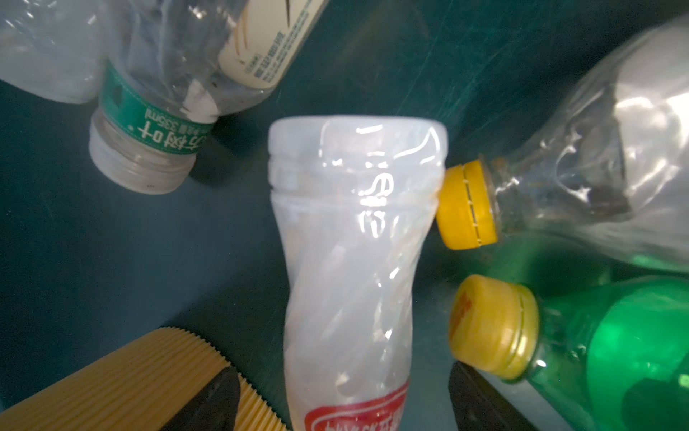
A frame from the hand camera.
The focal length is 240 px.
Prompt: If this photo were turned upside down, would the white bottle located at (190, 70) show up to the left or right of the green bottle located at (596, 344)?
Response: Right

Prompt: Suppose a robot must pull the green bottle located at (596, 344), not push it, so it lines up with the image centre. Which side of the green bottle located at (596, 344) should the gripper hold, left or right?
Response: Left

